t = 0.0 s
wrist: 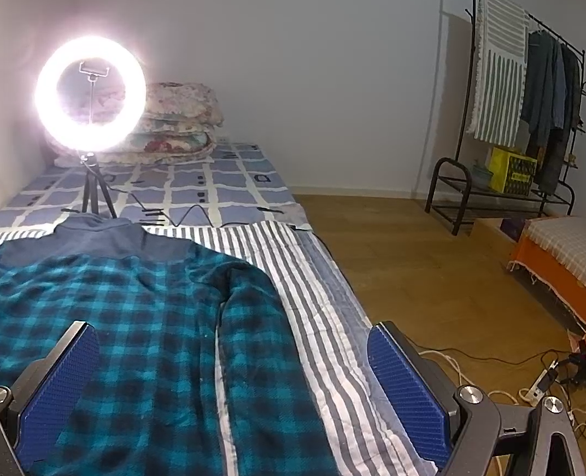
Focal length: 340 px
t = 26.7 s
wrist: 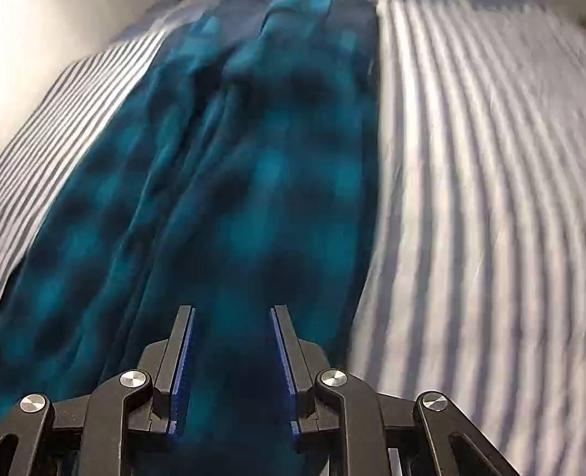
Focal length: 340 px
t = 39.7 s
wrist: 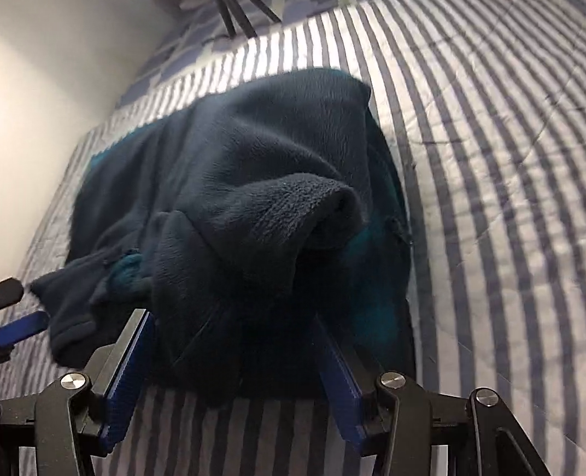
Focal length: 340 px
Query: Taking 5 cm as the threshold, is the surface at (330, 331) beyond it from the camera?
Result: yes
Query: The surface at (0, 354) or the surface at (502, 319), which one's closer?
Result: the surface at (502, 319)
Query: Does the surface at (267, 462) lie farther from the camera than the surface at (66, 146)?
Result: no
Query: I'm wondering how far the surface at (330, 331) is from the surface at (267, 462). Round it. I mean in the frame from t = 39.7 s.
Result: around 13 cm
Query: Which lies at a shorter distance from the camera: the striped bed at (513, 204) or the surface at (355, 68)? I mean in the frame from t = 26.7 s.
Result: the striped bed at (513, 204)
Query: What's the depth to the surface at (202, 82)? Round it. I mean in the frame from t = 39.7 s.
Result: around 50 cm
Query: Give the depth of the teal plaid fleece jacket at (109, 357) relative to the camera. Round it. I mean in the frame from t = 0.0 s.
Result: around 41 cm
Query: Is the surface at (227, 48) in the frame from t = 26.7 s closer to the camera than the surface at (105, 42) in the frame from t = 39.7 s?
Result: yes
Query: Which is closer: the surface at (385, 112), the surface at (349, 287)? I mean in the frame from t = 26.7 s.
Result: the surface at (349, 287)
